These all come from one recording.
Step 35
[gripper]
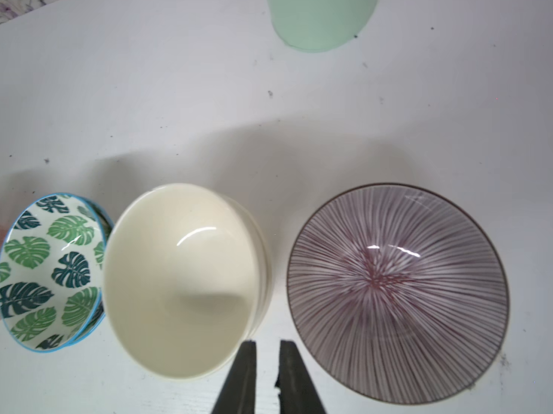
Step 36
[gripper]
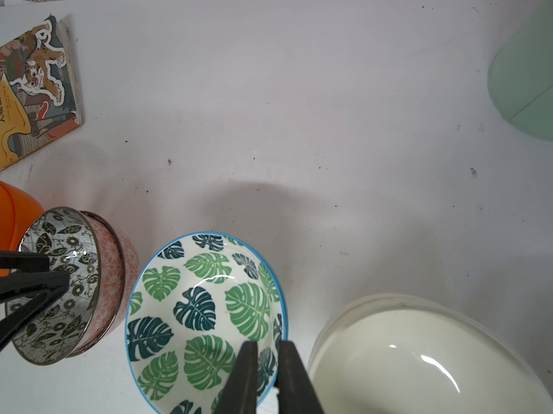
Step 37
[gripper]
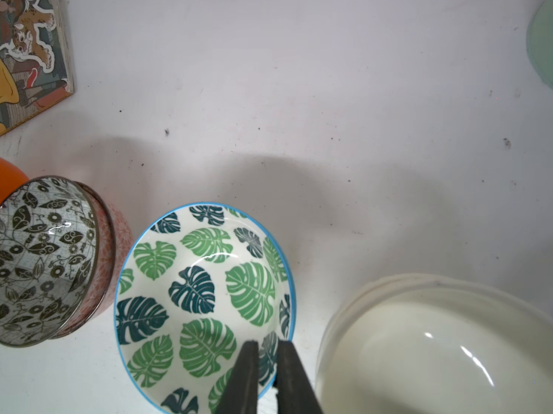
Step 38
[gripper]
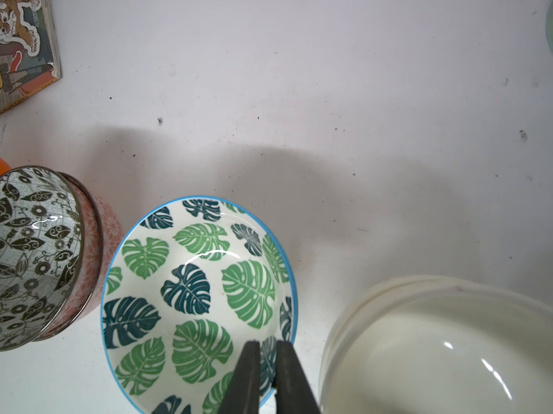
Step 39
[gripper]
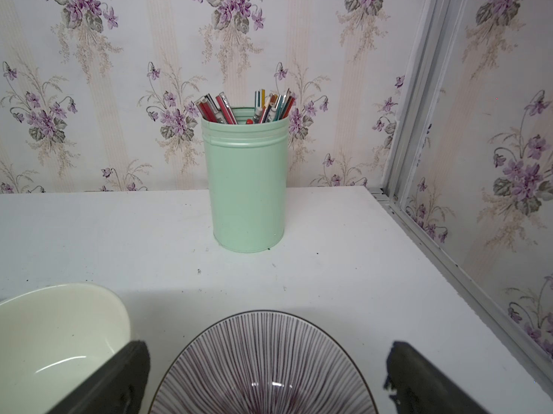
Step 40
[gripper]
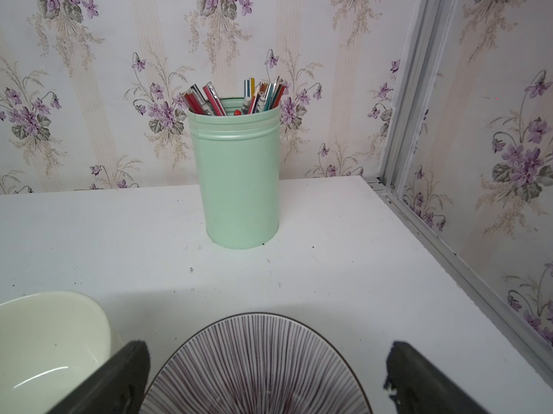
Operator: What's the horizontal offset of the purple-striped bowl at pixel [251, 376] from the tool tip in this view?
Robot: 8 millimetres left.
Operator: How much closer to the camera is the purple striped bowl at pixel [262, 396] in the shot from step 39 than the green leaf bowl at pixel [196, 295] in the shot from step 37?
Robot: 37 millimetres.
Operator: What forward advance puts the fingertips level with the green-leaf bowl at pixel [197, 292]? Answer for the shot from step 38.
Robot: Around 83 millimetres.
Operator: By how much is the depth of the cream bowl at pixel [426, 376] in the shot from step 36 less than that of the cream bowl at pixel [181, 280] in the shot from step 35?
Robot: 44 millimetres.
